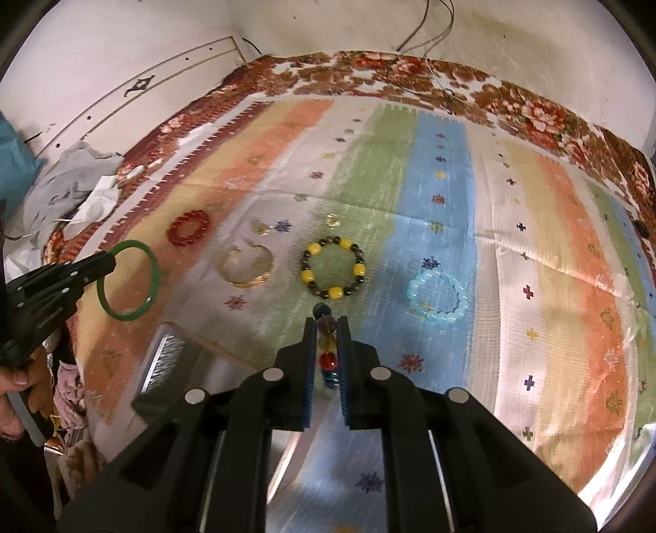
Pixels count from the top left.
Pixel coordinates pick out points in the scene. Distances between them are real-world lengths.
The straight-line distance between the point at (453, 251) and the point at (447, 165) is eight inches.
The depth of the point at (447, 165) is fifteen inches.
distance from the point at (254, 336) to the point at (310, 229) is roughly six inches
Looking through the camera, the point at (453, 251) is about eleven inches away.
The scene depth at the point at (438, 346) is nine inches.
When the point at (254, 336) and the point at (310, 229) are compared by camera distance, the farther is the point at (310, 229).
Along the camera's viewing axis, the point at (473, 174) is fourteen inches out.
